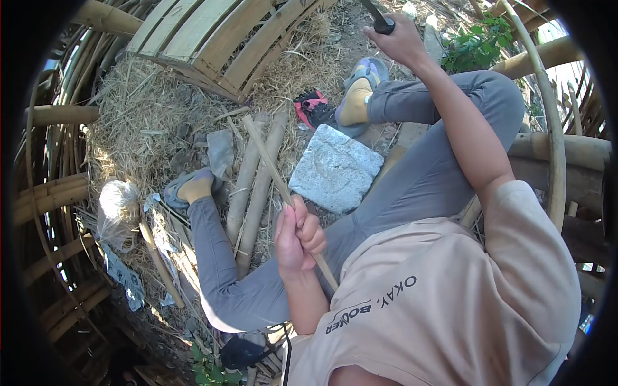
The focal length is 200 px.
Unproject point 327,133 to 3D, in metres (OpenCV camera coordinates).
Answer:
(0.034, -0.170, 0.490)

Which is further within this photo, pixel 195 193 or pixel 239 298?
pixel 195 193

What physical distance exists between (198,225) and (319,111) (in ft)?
1.627

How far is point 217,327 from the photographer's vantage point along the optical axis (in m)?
0.394

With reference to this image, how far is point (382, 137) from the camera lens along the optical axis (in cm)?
57.6

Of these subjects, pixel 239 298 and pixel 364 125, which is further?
pixel 364 125

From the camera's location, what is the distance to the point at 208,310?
0.407m

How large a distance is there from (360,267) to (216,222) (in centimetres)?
43.7

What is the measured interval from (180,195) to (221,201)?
0.515ft

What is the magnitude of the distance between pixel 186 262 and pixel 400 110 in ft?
2.809

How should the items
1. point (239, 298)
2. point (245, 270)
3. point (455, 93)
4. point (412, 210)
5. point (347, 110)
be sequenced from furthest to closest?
point (245, 270) → point (347, 110) → point (239, 298) → point (412, 210) → point (455, 93)

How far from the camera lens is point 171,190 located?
57.8cm

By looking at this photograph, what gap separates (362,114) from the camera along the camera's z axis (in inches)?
18.00

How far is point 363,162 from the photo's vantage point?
494mm

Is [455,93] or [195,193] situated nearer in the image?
[455,93]

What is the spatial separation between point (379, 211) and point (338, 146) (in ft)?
0.691

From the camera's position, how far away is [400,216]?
1.145 ft

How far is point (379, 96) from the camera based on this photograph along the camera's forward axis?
408 millimetres

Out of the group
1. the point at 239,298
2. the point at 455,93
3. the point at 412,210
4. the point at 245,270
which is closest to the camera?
the point at 455,93

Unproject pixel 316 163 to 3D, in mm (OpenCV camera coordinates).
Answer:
(5, -92, 504)

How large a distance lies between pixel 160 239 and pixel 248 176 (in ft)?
1.652

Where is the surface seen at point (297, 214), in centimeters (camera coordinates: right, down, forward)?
(-2.2, 2.0, 27.0)

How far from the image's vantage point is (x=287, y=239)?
268mm
